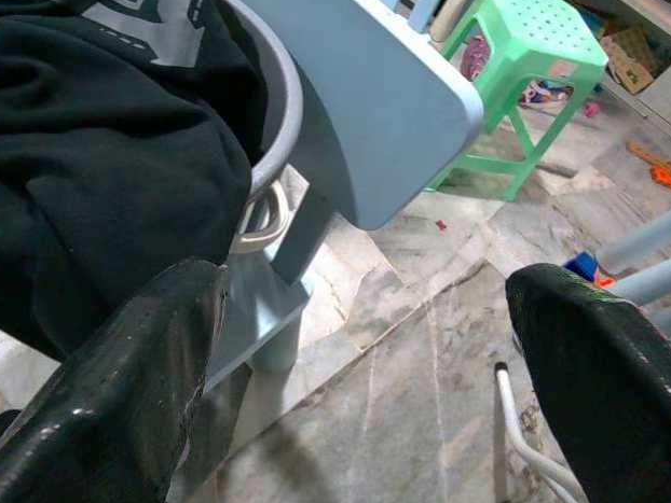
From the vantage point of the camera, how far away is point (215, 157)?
297 mm

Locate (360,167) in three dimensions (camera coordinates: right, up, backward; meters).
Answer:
(0.026, 0.086, -0.442)

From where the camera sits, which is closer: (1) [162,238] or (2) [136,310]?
(2) [136,310]

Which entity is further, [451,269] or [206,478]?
[451,269]

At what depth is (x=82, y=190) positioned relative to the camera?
0.781ft

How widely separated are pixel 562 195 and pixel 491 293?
506mm

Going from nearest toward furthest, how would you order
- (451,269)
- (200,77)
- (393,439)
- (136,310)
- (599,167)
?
1. (136,310)
2. (200,77)
3. (393,439)
4. (451,269)
5. (599,167)

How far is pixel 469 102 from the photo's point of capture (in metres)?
0.352

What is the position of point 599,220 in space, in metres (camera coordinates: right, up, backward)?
(0.819, 0.097, -1.339)

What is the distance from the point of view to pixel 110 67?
30.2 cm

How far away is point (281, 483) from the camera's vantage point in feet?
2.480

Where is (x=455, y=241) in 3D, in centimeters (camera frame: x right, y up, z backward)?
(31.4, 2.5, -113.2)

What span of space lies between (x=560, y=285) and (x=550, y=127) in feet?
3.891

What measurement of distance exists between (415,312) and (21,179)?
33.65 inches

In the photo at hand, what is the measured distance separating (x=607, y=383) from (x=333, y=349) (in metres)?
0.855

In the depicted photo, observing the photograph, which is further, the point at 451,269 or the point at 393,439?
the point at 451,269

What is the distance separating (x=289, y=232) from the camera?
0.577m

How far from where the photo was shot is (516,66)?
93.1cm

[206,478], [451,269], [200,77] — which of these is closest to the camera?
[200,77]

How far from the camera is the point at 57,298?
23.2 centimetres

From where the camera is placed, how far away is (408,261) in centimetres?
106.0

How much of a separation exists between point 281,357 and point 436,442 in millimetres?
359

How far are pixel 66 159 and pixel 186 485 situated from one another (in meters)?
0.656
